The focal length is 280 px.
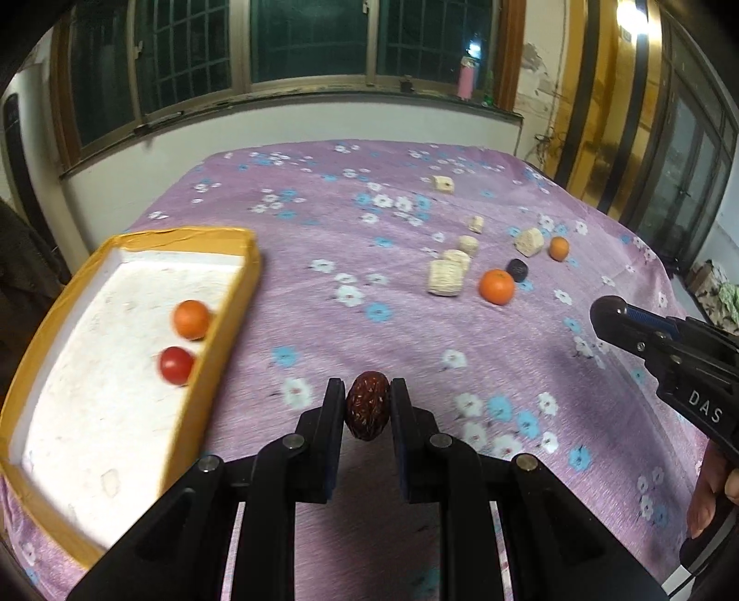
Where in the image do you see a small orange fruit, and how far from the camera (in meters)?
(190, 318), 0.183 meters

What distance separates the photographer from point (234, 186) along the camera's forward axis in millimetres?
412

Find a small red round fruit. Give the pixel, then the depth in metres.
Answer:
(175, 364), 0.158 metres

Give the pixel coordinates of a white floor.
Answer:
(93, 370)

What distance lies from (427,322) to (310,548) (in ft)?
0.592

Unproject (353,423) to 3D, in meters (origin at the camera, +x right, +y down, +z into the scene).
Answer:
(-0.005, 0.044, 0.108)

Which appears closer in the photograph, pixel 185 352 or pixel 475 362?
pixel 185 352

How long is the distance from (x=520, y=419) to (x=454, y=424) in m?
0.050

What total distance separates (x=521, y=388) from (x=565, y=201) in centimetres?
42.7

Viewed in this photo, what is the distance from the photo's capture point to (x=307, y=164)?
1.543 feet

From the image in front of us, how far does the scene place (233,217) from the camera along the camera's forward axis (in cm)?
32.5

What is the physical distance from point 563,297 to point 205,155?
1.438 m

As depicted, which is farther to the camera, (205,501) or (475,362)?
(475,362)

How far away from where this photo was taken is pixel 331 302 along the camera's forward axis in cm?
23.5

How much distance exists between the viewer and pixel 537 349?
206 millimetres

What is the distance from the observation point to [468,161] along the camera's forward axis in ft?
1.686

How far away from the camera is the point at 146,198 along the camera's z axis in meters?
1.105

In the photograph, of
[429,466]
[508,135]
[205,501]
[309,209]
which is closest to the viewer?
[205,501]

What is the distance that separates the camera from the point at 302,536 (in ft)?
0.379

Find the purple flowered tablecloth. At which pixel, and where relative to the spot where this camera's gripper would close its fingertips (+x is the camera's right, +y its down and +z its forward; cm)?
(415, 333), offset (3.8, -1.9, 8.5)

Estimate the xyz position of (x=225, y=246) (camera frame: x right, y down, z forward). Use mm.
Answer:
(-139, -65, 252)
